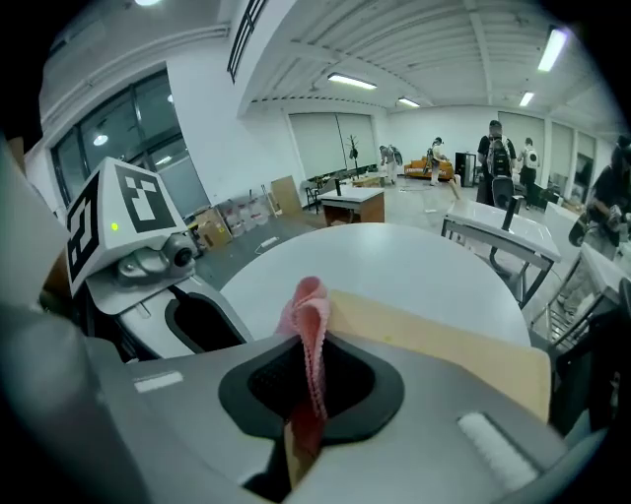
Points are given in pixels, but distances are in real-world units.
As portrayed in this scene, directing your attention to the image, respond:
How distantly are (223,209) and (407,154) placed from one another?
6691 millimetres

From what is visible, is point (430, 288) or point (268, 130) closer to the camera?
point (430, 288)

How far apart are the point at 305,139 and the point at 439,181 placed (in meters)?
4.674

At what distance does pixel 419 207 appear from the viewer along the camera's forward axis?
2670 mm

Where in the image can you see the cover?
[445, 345]

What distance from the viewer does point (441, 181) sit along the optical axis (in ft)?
12.982

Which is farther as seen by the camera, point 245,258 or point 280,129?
point 280,129

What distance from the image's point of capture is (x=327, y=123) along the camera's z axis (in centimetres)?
364.5

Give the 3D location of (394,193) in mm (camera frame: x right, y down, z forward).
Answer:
(2201, -1745, 3644)

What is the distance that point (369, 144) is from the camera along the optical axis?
472.2 cm

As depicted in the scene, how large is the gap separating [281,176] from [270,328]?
4.032 metres

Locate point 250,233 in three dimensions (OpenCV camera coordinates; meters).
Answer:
(-1.313, -0.471, 2.911)

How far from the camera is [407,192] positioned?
11.590ft

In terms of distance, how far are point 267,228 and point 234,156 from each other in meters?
1.889

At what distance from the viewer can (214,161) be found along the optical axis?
2541 millimetres

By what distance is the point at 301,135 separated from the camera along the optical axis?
340.9cm

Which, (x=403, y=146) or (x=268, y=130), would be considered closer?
(x=268, y=130)

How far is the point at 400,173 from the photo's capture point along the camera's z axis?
5.167 meters

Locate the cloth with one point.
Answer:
(310, 324)
